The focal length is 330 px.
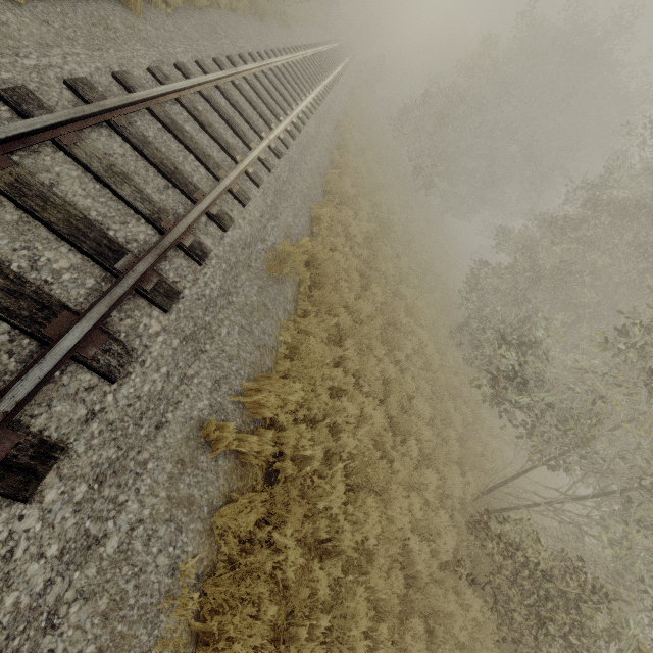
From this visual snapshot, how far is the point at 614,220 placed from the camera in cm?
1116

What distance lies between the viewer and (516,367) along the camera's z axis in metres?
8.31

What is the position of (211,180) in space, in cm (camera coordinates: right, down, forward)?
(-193, -246, 548)

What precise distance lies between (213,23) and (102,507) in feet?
39.7

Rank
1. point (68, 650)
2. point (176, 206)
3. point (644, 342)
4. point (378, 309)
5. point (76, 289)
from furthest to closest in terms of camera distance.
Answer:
point (378, 309) → point (644, 342) → point (176, 206) → point (76, 289) → point (68, 650)

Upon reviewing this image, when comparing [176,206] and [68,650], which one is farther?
[176,206]

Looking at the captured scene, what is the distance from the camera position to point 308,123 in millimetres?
11523

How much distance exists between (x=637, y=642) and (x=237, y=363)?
7953 millimetres

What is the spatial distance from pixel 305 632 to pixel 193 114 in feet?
25.7

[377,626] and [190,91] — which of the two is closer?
[377,626]

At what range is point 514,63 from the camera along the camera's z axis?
2022 centimetres

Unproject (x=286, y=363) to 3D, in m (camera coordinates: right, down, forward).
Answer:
(-0.67, 0.62, 5.39)

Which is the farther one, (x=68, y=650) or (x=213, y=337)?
(x=213, y=337)

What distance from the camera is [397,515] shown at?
220 inches

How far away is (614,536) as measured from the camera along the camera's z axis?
6.74 metres

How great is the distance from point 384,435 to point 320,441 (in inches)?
85.2

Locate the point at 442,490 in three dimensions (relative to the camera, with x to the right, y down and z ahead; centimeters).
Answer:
(282, 399, 796)

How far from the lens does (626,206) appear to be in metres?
11.4

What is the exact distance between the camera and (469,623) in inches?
228

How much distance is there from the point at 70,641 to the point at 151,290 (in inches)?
112

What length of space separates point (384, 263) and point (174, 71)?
25.5 feet

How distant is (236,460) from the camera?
3807 mm

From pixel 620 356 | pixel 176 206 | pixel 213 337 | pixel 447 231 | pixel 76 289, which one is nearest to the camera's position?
pixel 76 289
